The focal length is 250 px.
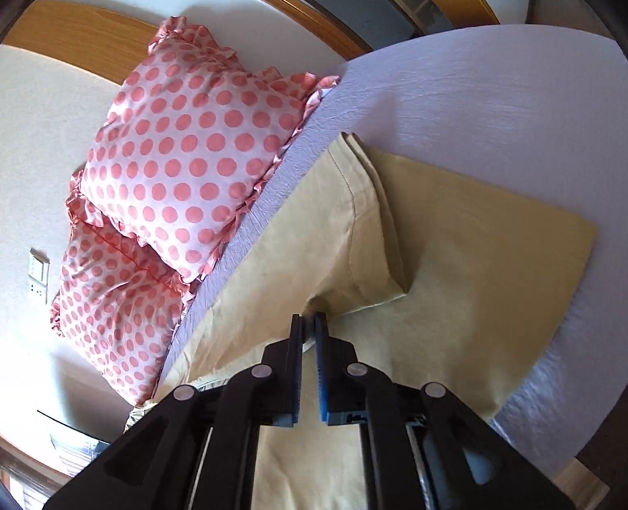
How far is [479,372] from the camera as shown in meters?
0.072

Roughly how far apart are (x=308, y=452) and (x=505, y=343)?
113 mm

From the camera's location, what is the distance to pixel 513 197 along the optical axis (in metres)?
0.085

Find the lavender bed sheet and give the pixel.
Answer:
(492, 86)

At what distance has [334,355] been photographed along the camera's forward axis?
9.0 cm

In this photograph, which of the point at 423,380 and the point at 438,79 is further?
the point at 438,79

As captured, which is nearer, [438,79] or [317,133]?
[438,79]

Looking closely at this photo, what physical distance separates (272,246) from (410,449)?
207 mm

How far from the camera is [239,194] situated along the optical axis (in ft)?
1.199

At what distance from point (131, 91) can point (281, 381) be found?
50.4 centimetres

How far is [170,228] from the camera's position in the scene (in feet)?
1.180

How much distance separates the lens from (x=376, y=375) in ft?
0.245

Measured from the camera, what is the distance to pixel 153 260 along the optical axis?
1.709 feet

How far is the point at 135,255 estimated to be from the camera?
0.486m

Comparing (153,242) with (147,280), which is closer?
(153,242)

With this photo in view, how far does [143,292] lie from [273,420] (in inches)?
22.11

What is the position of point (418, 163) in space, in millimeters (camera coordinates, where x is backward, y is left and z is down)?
(-141, -66, -58)

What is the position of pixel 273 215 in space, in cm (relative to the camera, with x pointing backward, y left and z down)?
(-28.2, 4.6, -4.5)
